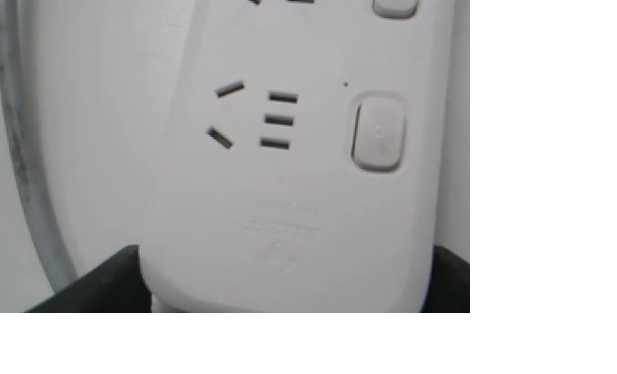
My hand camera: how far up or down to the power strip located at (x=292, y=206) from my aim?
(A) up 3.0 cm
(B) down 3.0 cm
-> A
